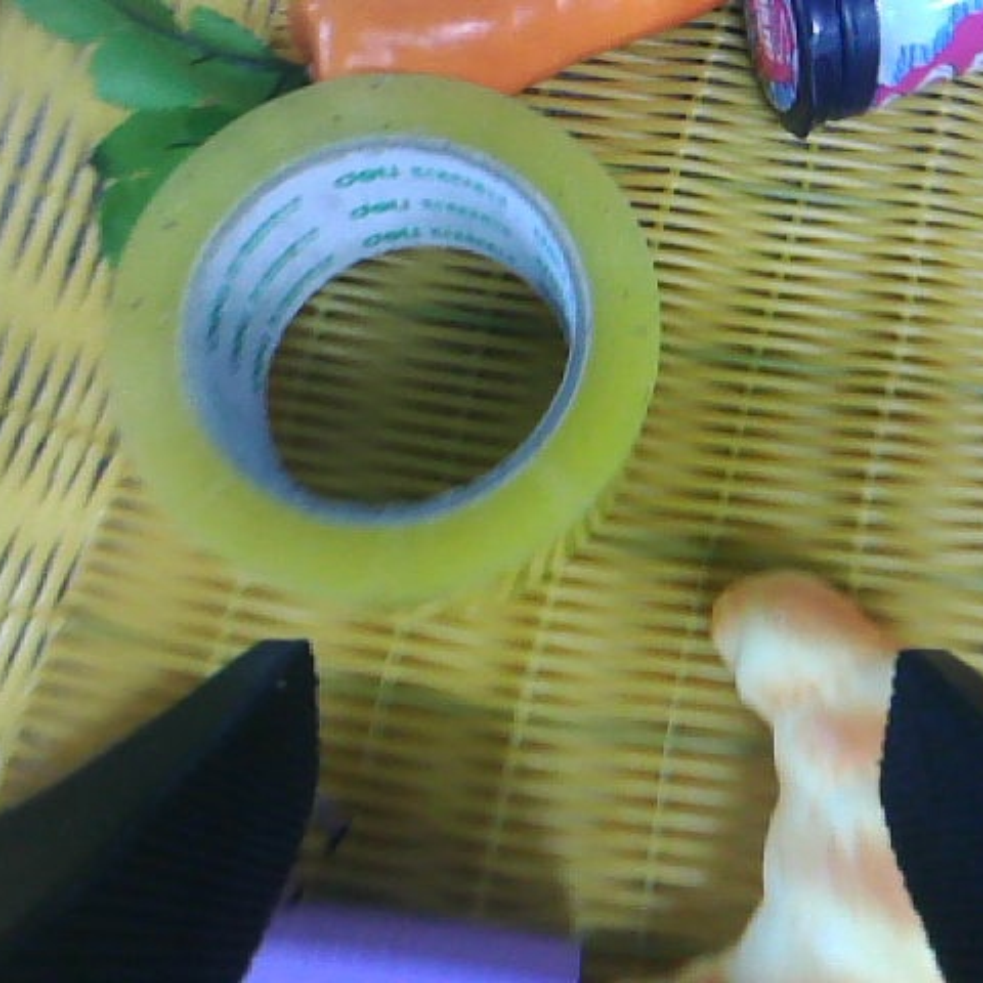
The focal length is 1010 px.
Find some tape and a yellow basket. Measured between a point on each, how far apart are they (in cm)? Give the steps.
Tape: pixel (343, 173), depth ≈ 21.9 cm
Yellow basket: pixel (967, 379), depth ≈ 25.6 cm
Difference in the image plane ≈ 15.4 cm
Depth difference = 25.6 - 21.9 = 3.7 cm
Distance = √(difference in the image plane² + depth difference²) = √(15.4² + 3.7²) = 15.8 cm
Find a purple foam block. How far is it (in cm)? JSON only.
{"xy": [316, 943], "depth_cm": 17.2}
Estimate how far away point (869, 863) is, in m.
0.190
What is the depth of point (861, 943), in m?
0.187
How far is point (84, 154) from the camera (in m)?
0.226
